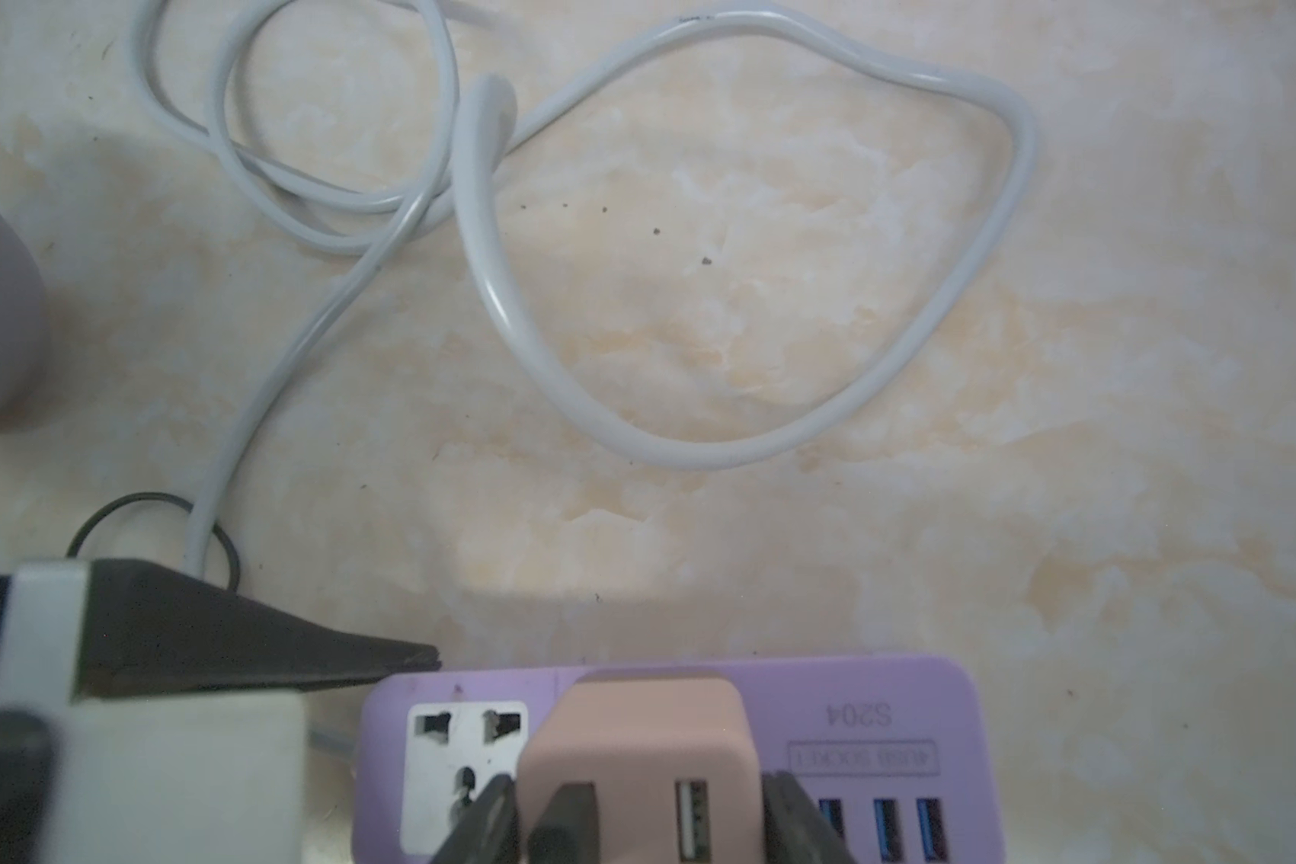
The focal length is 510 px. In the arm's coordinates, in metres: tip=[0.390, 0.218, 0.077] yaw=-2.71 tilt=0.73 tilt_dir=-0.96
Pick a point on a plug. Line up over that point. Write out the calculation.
Plug: at (654, 729)
Spot straight below the gripper: (644, 771)
Offset right in the image ≈ 0.003 m
Offset up in the image ≈ 0.010 m
Image right, in the arm's axes = (cos(yaw), sin(yaw)) = (cos(-2.71), sin(-2.71)) = (-0.908, -0.418)
Image up, in the arm's axes = (-sin(yaw), cos(yaw)) = (0.418, -0.908)
Move = offset right × image right + offset up × image up = 0.003 × (-0.908, -0.418) + 0.010 × (0.418, -0.908) = (0.001, -0.010) m
Target = tip + move = (0.390, 0.218) + (0.001, -0.010) = (0.391, 0.208) m
Length of the move = √(0.001² + (-0.010)²) = 0.010 m
Already lined up (within 0.02 m)? 0.010 < 0.02, so yes
